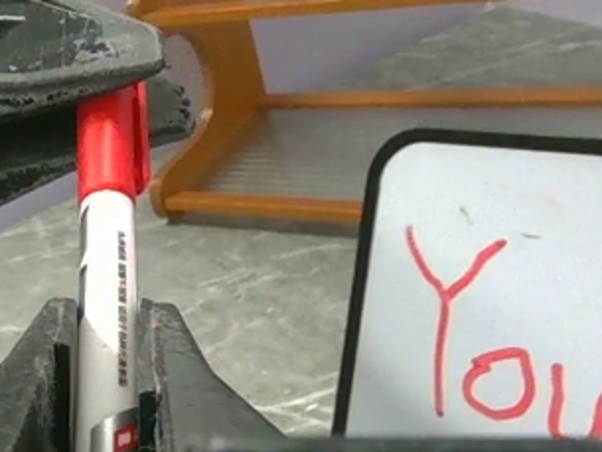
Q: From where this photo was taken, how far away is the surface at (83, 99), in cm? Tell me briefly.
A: The z-distance from the camera to the surface at (83, 99) is 16.8 centimetres.
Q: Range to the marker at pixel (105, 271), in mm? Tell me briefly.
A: Looking through the camera, the marker at pixel (105, 271) is about 143 millimetres away.
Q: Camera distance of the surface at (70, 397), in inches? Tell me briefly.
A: Measured from the camera, the surface at (70, 397) is 4.7 inches away.
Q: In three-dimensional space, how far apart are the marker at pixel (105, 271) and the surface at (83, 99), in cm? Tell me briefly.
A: As the crow flies, the marker at pixel (105, 271) to the surface at (83, 99) is 4.3 centimetres.
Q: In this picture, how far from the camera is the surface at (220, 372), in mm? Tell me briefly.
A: The range from the camera to the surface at (220, 372) is 518 millimetres.
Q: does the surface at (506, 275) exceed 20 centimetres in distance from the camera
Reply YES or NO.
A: YES.
